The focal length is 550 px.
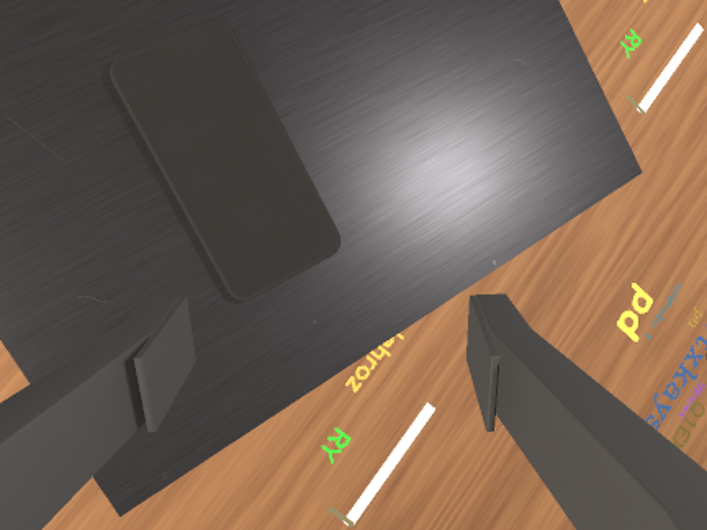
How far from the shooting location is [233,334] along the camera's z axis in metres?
0.31

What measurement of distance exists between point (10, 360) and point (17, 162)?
101mm

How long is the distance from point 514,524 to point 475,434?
6.6cm

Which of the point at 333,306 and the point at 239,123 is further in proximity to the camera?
the point at 333,306

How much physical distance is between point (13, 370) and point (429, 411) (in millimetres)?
229

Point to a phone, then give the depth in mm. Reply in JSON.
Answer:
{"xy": [226, 157], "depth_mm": 300}

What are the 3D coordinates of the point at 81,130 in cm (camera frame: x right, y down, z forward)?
(-14.3, -7.1, 29.0)

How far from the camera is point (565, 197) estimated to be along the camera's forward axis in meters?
0.36

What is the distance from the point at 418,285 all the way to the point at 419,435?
92 millimetres

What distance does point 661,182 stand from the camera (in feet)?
1.25

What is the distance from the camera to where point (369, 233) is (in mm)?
328

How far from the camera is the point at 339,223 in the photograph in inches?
12.76

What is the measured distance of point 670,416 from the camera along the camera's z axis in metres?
0.38

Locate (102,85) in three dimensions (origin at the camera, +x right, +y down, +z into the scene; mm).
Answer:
(-133, -95, 292)

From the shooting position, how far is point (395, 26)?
33.0cm

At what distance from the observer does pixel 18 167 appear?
0.931ft
